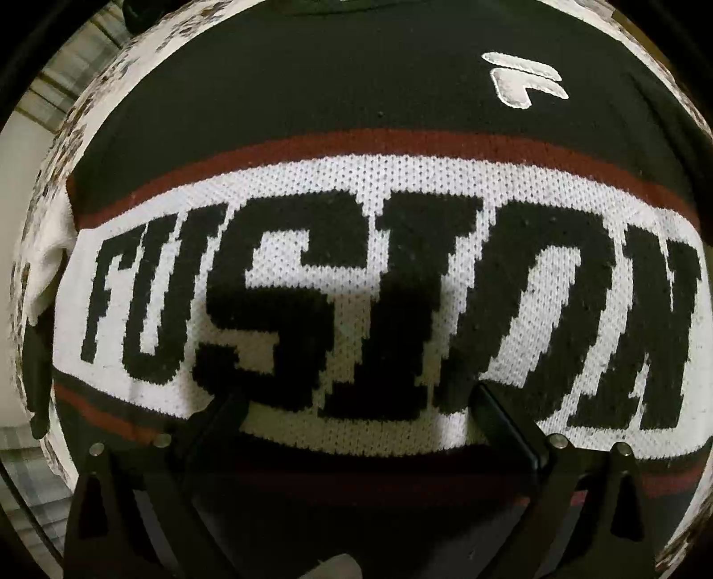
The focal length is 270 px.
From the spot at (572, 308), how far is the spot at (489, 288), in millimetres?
46 mm
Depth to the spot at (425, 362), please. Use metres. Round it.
0.11 m
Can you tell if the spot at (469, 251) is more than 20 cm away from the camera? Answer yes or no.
no
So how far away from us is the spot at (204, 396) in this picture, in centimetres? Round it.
13 cm
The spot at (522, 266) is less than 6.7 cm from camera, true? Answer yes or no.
no
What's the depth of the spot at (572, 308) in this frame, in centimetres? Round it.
10 cm
